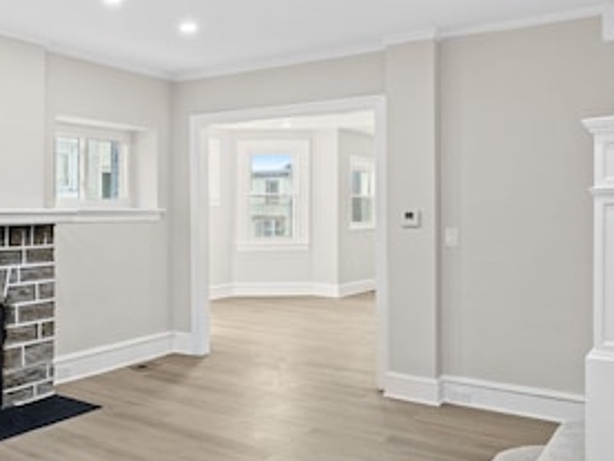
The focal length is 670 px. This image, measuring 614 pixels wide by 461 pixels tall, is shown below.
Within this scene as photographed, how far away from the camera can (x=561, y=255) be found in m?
4.62

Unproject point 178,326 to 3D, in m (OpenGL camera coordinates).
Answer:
(-1.17, -0.87, -5.97)

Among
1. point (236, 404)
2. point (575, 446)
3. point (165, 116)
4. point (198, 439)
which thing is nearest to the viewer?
point (575, 446)

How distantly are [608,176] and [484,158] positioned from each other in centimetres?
280

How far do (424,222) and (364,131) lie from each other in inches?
250

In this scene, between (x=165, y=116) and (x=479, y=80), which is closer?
(x=479, y=80)

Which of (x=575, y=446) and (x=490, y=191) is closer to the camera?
(x=575, y=446)

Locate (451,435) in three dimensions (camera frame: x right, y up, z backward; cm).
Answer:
(79, -119, -421)

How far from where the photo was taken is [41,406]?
4176mm

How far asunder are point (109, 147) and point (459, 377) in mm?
3278

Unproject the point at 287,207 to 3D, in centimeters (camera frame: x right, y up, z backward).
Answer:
(-36, 36, -1052)

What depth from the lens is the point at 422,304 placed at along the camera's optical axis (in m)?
4.93

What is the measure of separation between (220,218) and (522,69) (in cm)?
612

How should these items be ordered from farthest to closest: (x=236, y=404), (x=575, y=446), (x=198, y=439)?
(x=236, y=404) → (x=198, y=439) → (x=575, y=446)

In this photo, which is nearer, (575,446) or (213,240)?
(575,446)

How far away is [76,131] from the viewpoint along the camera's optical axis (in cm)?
519

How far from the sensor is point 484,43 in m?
4.79

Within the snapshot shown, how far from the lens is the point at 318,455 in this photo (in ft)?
12.2

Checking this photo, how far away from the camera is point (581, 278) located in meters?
4.57

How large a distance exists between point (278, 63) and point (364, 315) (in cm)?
418

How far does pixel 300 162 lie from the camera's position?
10567 mm

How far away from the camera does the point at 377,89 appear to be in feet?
16.7

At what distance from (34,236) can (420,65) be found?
290 cm
